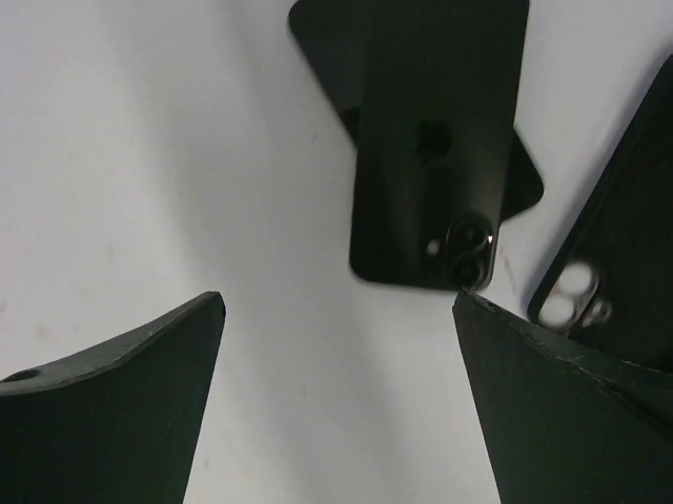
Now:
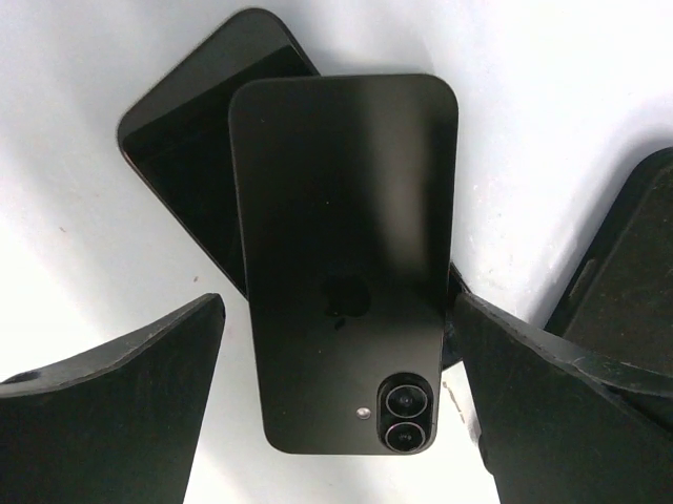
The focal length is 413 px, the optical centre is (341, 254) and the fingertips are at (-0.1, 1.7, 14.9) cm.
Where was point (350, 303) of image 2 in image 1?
[435, 143]
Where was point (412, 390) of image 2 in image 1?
[476, 227]
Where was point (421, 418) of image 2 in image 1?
[481, 254]
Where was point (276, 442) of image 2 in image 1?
[357, 270]
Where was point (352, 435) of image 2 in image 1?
[422, 267]
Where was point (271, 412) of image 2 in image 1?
[357, 243]
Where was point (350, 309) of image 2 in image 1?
[434, 150]
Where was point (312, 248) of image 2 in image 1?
[413, 97]
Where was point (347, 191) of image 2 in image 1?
[444, 56]
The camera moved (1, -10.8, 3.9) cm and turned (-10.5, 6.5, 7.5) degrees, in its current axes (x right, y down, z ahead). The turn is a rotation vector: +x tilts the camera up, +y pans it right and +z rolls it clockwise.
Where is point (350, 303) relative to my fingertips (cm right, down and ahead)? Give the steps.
Same point in image 1: (435, 143)
Lens distortion: small
With the camera's turn undone = (435, 143) rotated by (10.5, -6.5, -7.5) degrees = (371, 50)
Shift in y = 50 - 303 = -253 px
Pixels from centre = 50 - 254 = -204 px
Depth = (focal length × move down - pixels from centre × move ahead) / shift = (413 × (-10.8) - (-204) × 3.9) / (-253) = (-4460.4 - (-795.6)) / (-253) = -3664.8 / (-253) = 14.5 cm
Right of the camera = (x - centre x) × depth / focal length = (350 - 341) × 14.5 / 413 = 0.3 cm
Down from the camera = (y - centre y) × depth / focal length = (303 - 254) × 14.5 / 413 = 1.7 cm
From the fingertips = (right, down, depth) - fingertips = (0.3, 1.7, 14.5) - (-0.1, 1.7, 14.9) = (0.4, 0.0, -0.4) cm
Is that point where the fingertips would close? yes
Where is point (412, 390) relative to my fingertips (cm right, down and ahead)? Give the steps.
Same point in image 1: (476, 227)
Lens distortion: small
With the camera's turn undone = (476, 227) rotated by (10.5, -6.5, -7.5) degrees = (420, 137)
Shift in y = 137 - 390 = -253 px
Pixels from centre = 137 - 254 = -117 px
Depth = (focal length × move down - pixels from centre × move ahead) / shift = (413 × (-10.8) - (-117) × 3.9) / (-253) = (-4460.4 - (-456.3)) / (-253) = -4004.1 / (-253) = 15.8 cm
Right of the camera = (x - centre x) × depth / focal length = (412 - 341) × 15.8 / 413 = 2.7 cm
Down from the camera = (y - centre y) × depth / focal length = (390 - 254) × 15.8 / 413 = 5.2 cm
From the fingertips = (right, down, depth) - fingertips = (2.7, 5.2, 15.8) - (-0.1, 1.7, 14.9) = (2.8, 3.5, 0.9) cm
Is that point where the fingertips would close? no
